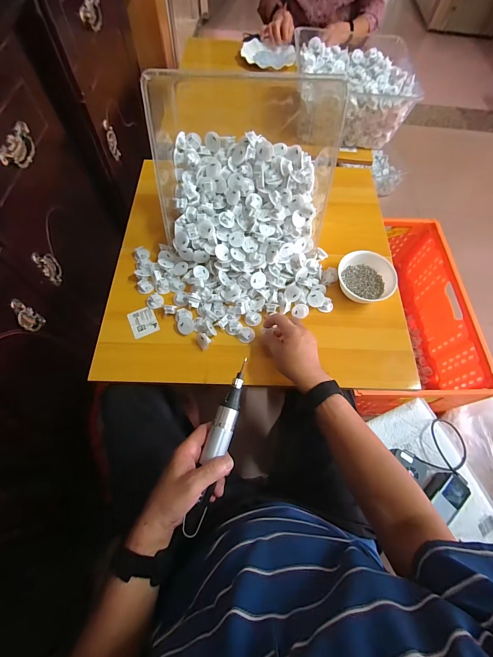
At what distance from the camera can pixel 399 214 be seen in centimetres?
162.6

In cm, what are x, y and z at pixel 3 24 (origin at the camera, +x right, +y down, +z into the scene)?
(-33.3, -41.6, 41.1)

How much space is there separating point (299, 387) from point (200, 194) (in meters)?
0.417

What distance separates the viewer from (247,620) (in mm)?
261

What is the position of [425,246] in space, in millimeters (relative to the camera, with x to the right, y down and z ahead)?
(609, -280, 1022)

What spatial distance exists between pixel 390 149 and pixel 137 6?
1.300 meters

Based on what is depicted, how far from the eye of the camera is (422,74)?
183.4 centimetres

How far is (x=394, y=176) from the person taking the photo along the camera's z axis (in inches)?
51.59

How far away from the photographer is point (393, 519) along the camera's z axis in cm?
36.0

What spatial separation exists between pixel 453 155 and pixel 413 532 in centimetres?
176.5

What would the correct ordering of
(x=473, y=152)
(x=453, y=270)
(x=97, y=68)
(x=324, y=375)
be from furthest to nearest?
(x=473, y=152)
(x=453, y=270)
(x=97, y=68)
(x=324, y=375)

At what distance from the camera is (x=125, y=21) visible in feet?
2.298

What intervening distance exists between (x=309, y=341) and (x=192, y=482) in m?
0.270

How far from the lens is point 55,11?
0.486 m

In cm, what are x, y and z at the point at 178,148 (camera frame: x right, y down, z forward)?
(-13.0, -34.5, 57.5)

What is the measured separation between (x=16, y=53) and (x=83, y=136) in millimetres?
181

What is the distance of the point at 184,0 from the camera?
1927 millimetres

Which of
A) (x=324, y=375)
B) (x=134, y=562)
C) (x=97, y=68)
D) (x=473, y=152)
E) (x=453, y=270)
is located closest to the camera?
(x=134, y=562)

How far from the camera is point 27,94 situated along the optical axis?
0.481 metres

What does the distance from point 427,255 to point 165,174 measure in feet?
2.938

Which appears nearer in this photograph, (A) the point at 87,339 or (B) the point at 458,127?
(A) the point at 87,339

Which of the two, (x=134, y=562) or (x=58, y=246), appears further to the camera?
(x=58, y=246)
